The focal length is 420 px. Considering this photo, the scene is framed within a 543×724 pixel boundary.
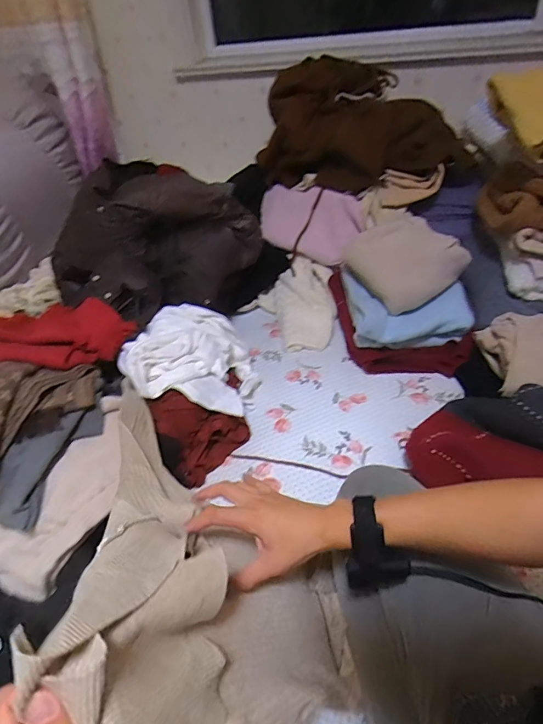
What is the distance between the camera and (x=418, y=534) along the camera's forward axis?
1.415 feet

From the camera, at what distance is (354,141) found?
1.026 m

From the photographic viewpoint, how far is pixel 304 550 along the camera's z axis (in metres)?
0.457

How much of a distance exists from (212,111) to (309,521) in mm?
1611

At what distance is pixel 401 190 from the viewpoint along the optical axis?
1.065 meters

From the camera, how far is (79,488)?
2.166 ft

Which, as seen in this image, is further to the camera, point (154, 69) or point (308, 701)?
point (154, 69)

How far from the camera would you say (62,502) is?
655 mm

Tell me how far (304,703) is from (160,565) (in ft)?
0.617

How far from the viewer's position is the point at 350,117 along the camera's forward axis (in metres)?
1.053

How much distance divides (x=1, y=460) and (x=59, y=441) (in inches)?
3.42

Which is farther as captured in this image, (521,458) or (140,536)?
(521,458)

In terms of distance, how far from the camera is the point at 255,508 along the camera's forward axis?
49.2 cm

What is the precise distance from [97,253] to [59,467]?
0.450 meters

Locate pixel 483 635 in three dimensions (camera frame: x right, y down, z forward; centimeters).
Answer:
(23.2, 30.0, 46.2)

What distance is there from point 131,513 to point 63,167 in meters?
1.408

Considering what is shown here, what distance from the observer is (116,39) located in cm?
145.2

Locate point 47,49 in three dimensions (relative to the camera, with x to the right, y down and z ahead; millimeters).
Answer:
(-724, -1013, 1364)

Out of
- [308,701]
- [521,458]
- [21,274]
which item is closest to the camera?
[308,701]

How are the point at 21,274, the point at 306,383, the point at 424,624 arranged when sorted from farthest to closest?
the point at 21,274 > the point at 306,383 > the point at 424,624

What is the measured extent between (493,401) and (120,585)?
670 mm

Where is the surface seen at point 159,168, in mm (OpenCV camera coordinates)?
(-291, -503, 1097)
